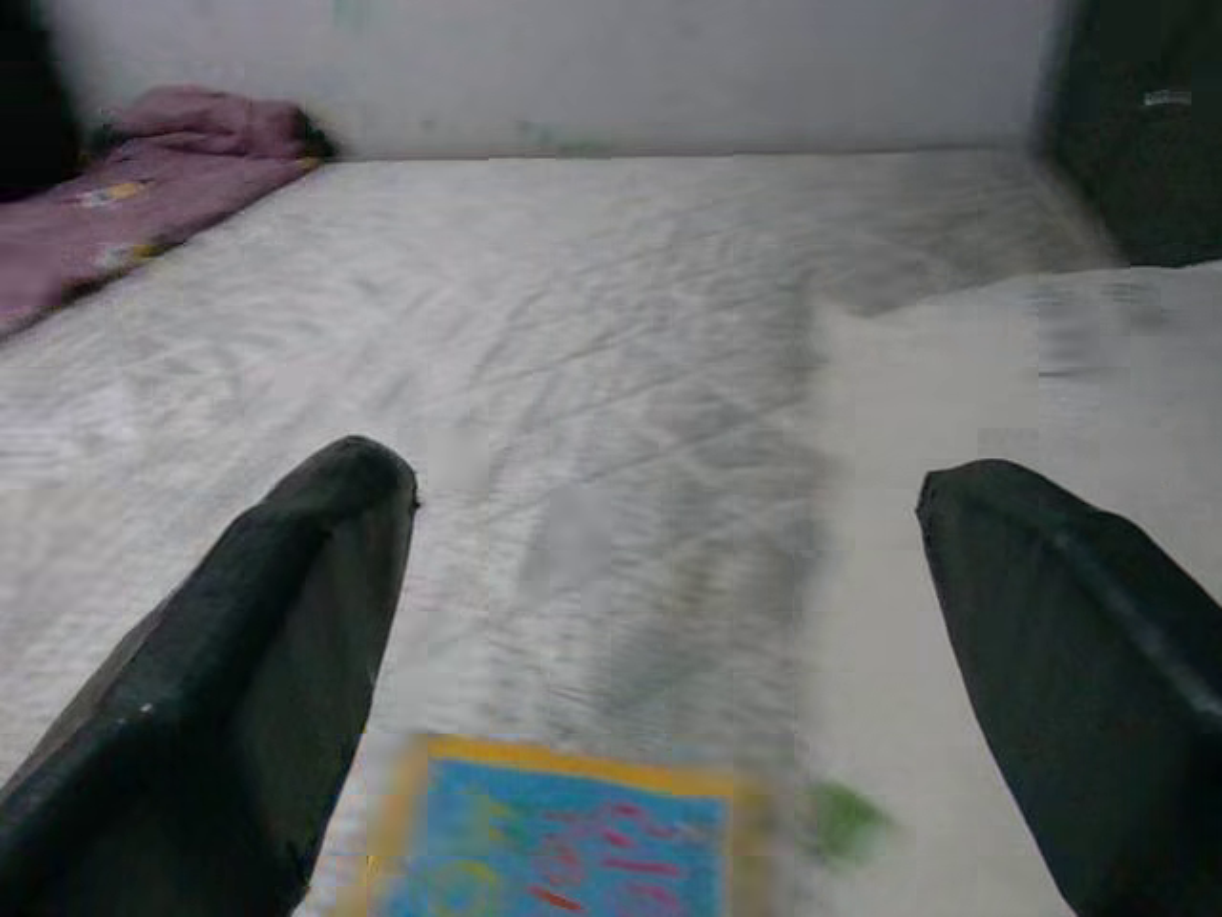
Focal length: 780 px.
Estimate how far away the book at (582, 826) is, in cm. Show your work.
True size ~ 20.2 cm
Opposite edges: (375, 826), (766, 826)
Size in the image = 766 - 375 = 391 px
Distance from the camera = focal length * true size / size in the image = 780 * 20.2 / 391 = 40.3 cm
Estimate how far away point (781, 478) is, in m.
0.618
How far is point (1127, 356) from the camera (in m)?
0.410
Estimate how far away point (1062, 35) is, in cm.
107.5
